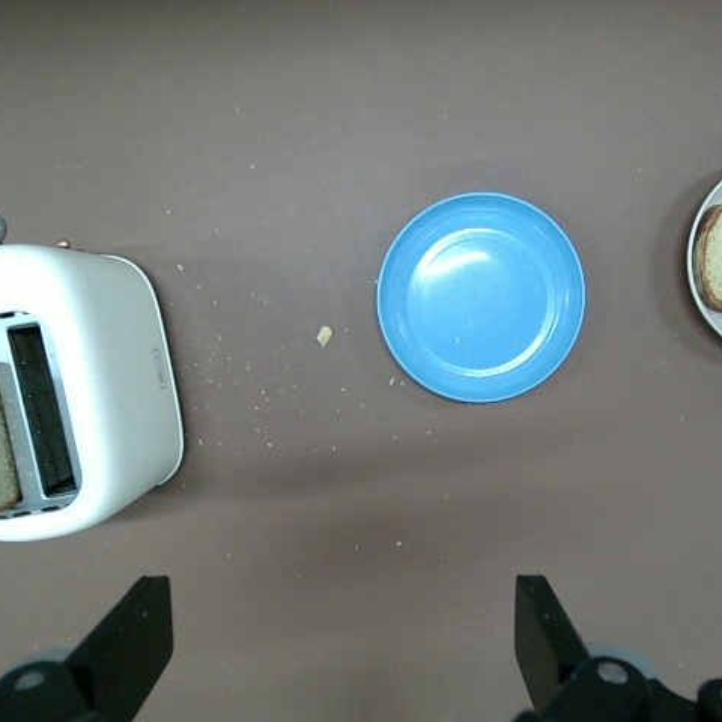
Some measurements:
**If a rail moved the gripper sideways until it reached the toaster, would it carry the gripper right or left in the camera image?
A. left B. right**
A. left

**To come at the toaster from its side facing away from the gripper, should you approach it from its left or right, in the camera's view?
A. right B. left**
B. left

